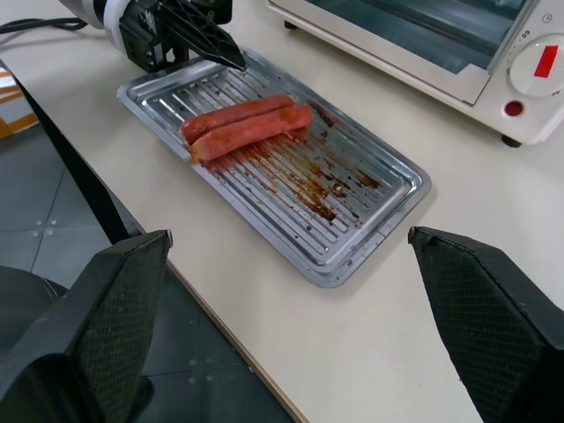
Operator: Could you estimate how much farther pixel <119, 153> is from the camera than pixel <89, 300>?
A) 24.8 cm
B) 8.2 cm
C) 14.2 cm
Robot: A
Operator: Could you estimate how much farther pixel <465, 147> is from the camera than pixel <451, 355>?
A) 11.7 cm
B) 24.5 cm
Robot: B
Operator: How distant is pixel <269, 86> from pixel <119, 153>?
A) 31.4 cm
B) 63.9 cm
C) 7.6 cm
D) 15.4 cm
Robot: D
Operator: What is the distance between the camera and pixel <142, 180>?
A) 122.5 cm
B) 59.9 cm
C) 29.3 cm
Robot: C
Operator: How far is pixel <269, 86> from where the picture was taken?
A) 34.1 cm
B) 18.2 cm
Robot: A
Operator: Between pixel <142, 180> and pixel <256, 89>, what's the distance?
A) 6.5 cm
B) 29.5 cm
C) 13.9 cm
D) 62.5 cm
Robot: C
Operator: Looking at this photo, what's the depth of pixel <256, 89>?
A) 33.7 cm
B) 63.2 cm
Robot: A
Operator: Kindly provide the distance between pixel <451, 355> and pixel <465, 147>.
A) 29.7 cm
B) 20.6 cm
Robot: A
